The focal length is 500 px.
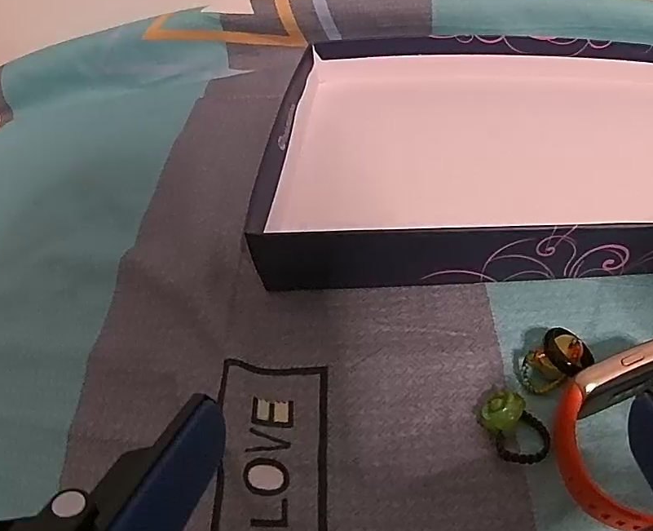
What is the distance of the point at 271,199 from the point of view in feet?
0.707

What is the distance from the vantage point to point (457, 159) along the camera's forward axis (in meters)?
0.251

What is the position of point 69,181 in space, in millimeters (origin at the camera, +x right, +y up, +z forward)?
(-173, 53, 299)

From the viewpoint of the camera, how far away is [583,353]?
0.159 meters

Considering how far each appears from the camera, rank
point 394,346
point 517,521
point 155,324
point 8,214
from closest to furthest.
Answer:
point 517,521, point 394,346, point 155,324, point 8,214

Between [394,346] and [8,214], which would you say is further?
[8,214]

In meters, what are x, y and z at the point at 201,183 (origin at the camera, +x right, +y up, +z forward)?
(-0.069, 0.044, 0.268)

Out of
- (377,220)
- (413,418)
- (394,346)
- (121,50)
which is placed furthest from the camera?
(121,50)

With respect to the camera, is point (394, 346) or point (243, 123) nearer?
point (394, 346)

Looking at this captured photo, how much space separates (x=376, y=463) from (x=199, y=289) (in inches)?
4.24

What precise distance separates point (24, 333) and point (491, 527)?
8.58 inches

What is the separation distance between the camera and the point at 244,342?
0.633 feet

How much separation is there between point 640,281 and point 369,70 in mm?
219

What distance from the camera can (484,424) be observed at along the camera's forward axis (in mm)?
153

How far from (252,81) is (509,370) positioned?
0.277 m

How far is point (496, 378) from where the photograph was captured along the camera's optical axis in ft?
0.544

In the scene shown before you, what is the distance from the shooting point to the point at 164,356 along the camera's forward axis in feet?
0.634

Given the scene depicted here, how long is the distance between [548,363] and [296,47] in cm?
32.5

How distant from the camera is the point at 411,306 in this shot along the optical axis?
7.62 inches

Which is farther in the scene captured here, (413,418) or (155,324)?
(155,324)

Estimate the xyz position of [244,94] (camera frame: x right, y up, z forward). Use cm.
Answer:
(-6.0, 11.8, 33.4)

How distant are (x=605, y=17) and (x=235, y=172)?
12.28 inches

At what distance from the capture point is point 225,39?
382 millimetres
